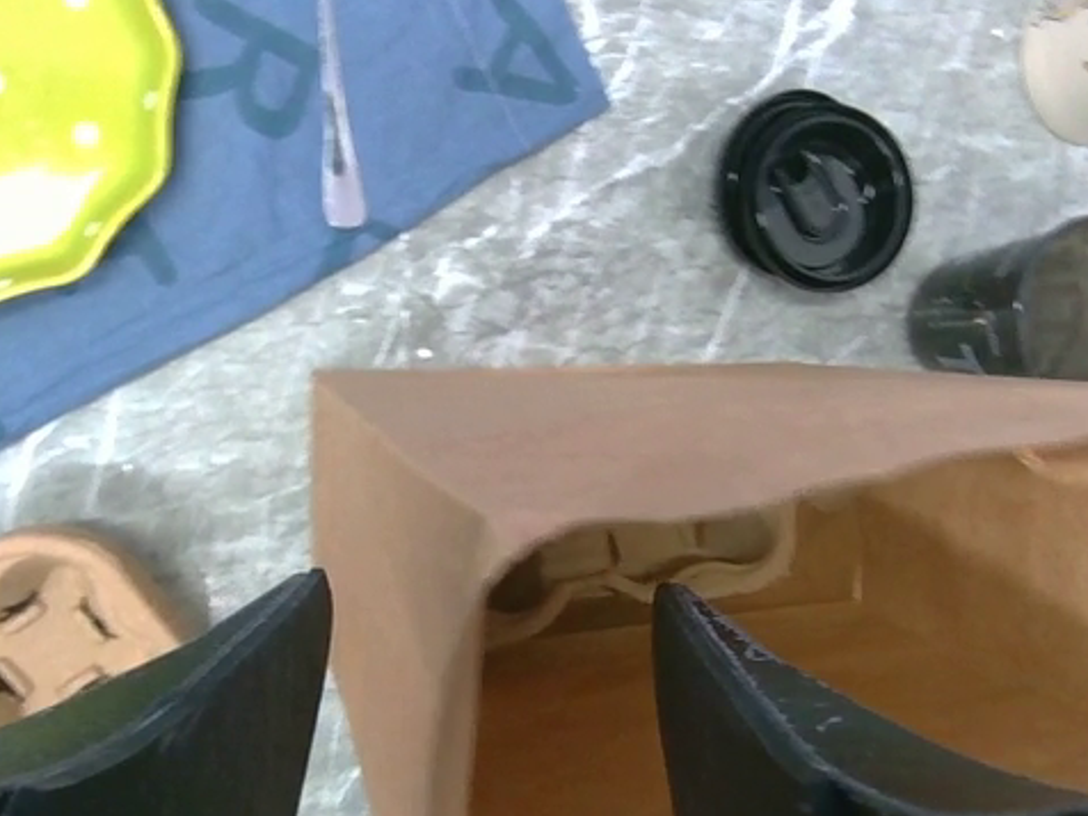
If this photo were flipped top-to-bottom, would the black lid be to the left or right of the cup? left
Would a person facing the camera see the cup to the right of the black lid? no
